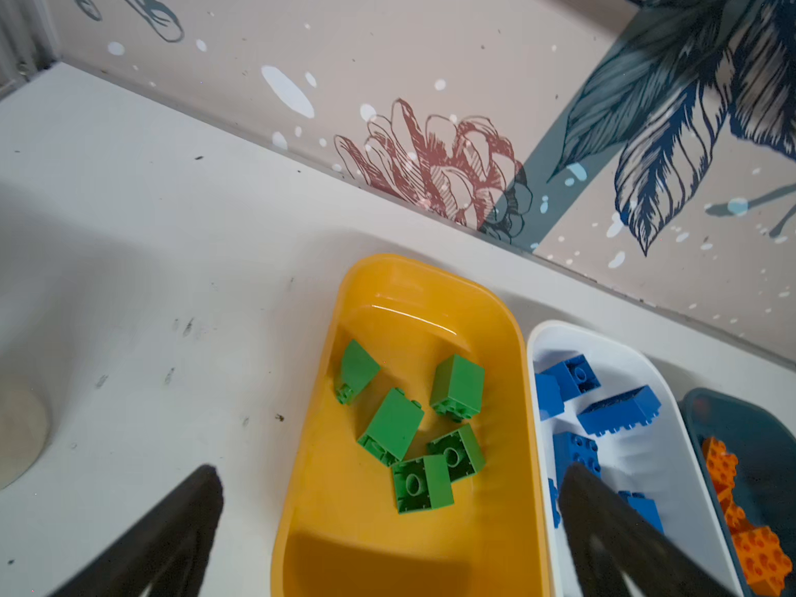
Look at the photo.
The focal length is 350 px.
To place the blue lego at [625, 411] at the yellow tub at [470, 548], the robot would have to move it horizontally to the left in the image.
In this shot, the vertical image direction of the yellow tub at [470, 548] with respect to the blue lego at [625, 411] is down.
